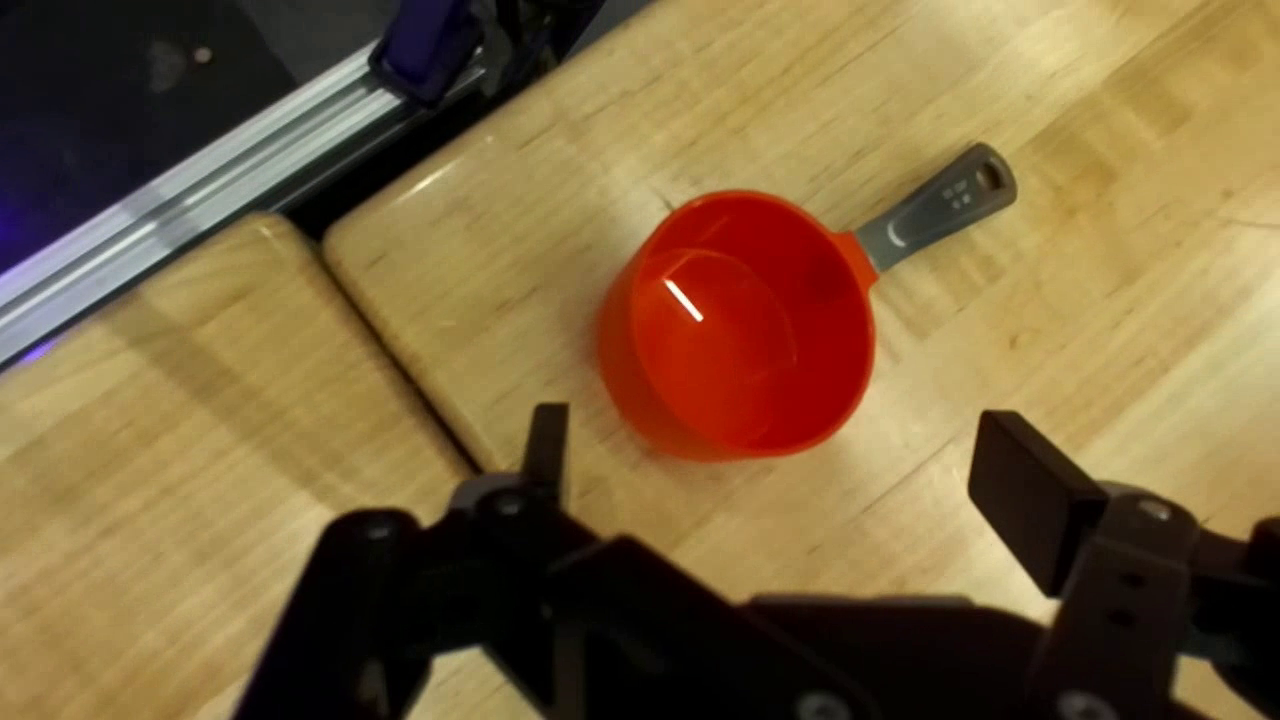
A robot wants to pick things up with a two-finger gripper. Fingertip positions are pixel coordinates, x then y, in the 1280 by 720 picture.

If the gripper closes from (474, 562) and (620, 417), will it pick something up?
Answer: No

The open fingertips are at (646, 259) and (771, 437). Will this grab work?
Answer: No

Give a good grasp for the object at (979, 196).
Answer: [[704, 162], [794, 497]]

